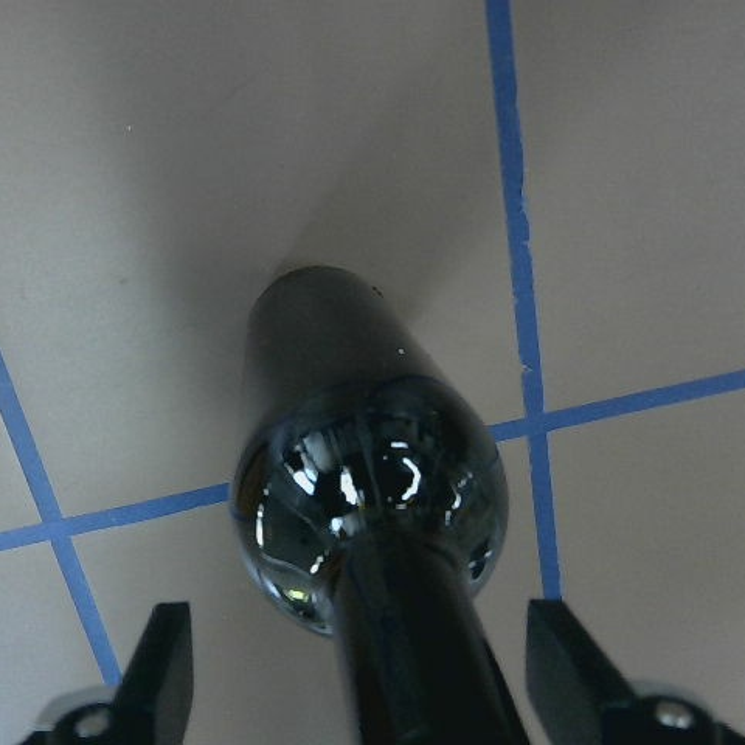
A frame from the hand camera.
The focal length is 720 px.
**Question for the scene: gripper goes 20 mm ahead in its facing direction — is the bottle at x=367, y=498 still beyond it? (Y/N)**
N

**Where does the bottle at x=367, y=498 lie vertically with respect to the gripper's line of approach, according to the wrist camera, in mm? A rough figure will do.**
up: 29

**Estimate the left/right move needed to align the gripper with the bottle at x=367, y=498. Report lengths in mm. A rough figure will do.**
right: 3

